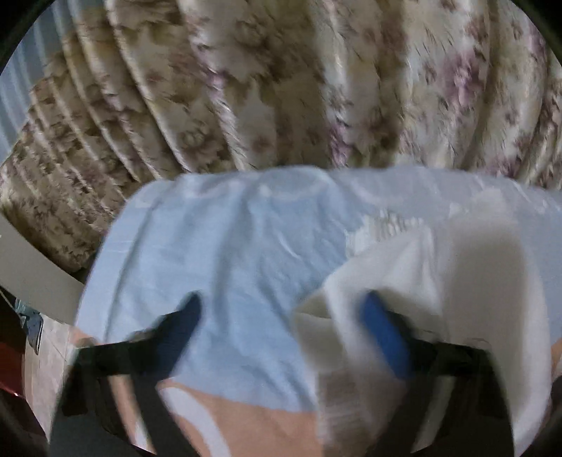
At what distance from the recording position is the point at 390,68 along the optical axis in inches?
11.58

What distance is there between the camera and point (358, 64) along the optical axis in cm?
26.6

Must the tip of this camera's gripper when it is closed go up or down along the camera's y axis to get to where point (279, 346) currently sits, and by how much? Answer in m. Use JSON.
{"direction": "down", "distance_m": 0.048}

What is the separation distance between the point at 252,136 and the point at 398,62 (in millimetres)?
338

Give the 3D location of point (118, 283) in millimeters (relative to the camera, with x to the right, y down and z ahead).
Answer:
(-182, 58, 188)

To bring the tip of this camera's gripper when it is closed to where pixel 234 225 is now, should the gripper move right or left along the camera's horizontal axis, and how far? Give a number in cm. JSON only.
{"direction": "left", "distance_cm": 4.5}

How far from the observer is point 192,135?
0.433m

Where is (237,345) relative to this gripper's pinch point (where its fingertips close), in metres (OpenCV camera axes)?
(-0.033, 0.051, 0.014)

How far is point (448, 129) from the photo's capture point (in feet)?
0.931

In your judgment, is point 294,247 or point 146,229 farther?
point 146,229

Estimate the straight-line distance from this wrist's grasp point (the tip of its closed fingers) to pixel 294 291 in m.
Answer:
0.036

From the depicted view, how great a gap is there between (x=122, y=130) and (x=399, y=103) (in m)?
0.634

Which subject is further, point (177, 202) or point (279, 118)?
point (279, 118)

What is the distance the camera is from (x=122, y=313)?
16.8 centimetres

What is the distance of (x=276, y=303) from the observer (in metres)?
0.160

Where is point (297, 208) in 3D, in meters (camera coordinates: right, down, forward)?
(0.016, -0.022, 0.209)

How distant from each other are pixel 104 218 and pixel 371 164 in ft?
3.542

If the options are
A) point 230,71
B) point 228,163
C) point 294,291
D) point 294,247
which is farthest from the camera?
point 228,163

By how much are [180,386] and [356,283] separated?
15.7 centimetres

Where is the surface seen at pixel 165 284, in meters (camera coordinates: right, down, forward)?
(-0.110, 0.051, 0.181)

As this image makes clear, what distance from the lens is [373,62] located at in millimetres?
271

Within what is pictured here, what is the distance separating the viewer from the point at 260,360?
13.6 centimetres

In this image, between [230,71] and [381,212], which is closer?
[381,212]

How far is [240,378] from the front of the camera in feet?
0.425

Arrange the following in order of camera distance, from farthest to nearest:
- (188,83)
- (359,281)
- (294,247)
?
(188,83) > (294,247) > (359,281)

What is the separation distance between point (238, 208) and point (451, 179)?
0.251 metres

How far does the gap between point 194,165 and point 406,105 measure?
0.512 metres
